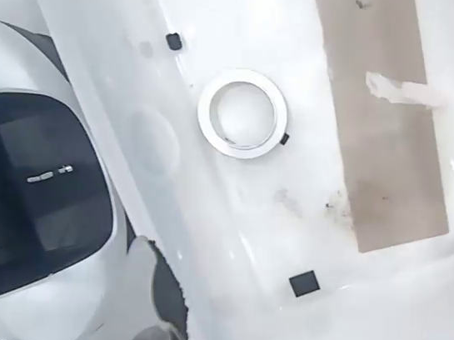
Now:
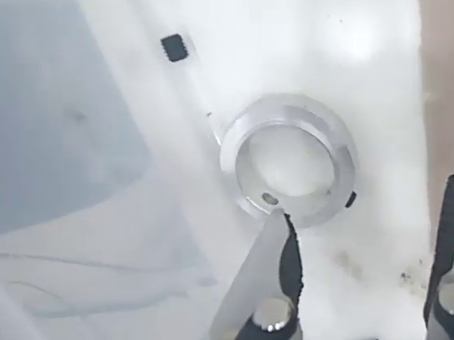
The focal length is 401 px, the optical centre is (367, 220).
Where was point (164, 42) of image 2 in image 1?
[168, 37]
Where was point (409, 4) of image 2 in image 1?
[314, 18]
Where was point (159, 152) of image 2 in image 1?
[153, 112]
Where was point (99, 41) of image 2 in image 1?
[124, 37]
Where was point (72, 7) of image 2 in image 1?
[110, 17]
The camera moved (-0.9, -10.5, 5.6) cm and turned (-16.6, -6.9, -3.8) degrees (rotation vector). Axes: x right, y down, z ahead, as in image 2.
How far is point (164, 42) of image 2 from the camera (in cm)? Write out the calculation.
Same point in image 1: (168, 37)
Lens distortion: too large to triangulate
Depth ~ 12.8 cm
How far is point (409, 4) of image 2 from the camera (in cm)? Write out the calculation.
Same point in image 1: (314, 18)
Lens distortion: small
Corrected for the turn = (314, 18) rotated by (16.6, 6.9, 3.8) degrees = (377, -158)
Disparity in y = -158 - 4 = -162 px
Pixels from centre = -158 - 220 = -378 px
Depth = (focal length * move down - pixels from centre * move ahead) / disparity = (401 * (-10.5) - (-378) * 5.6) / (-162) = (-4210.5 - (-2116.8)) / (-162) = -2093.7 / (-162) = 12.9 cm
